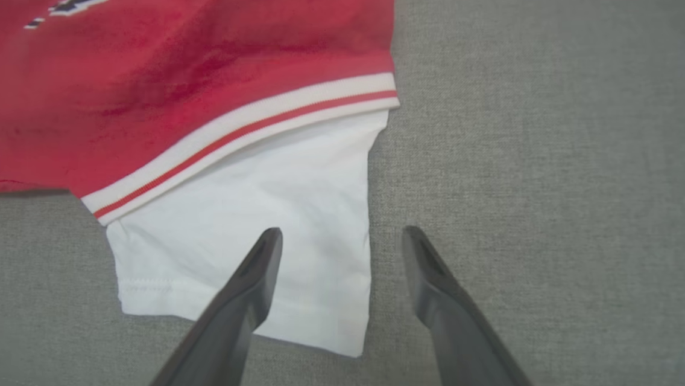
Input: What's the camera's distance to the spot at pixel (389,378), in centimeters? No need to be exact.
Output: 11 centimeters or so.
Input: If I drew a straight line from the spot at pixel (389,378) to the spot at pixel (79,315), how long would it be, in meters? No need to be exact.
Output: Roughly 0.15 meters in a straight line.
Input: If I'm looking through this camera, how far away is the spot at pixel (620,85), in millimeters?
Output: I'd estimate 114 millimeters.
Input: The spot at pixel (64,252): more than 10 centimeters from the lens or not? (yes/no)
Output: yes
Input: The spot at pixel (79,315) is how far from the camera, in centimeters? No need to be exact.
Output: It's 14 centimeters away.
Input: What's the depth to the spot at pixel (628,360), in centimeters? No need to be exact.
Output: About 10 centimeters.
